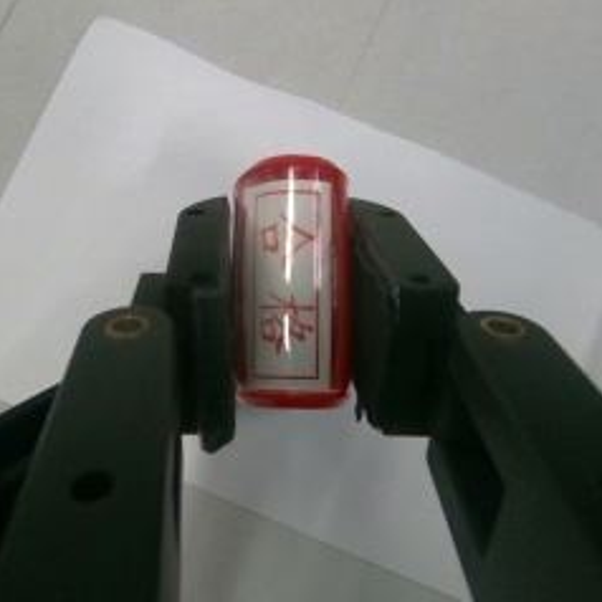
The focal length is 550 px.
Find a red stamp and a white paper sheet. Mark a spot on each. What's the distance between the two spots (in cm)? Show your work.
Red stamp: pixel (287, 292), depth ≈ 10.2 cm
White paper sheet: pixel (514, 246), depth ≈ 14.4 cm
Gap in the image plane ≈ 6.4 cm
Depth gap = 14.4 - 10.2 = 4.2 cm
Total distance = √(gap in the image plane² + depth gap²) = √(6.4² + 4.2²) = 7.7 cm
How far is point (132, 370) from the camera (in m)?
0.07
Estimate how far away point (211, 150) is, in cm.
14.3
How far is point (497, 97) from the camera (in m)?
0.15
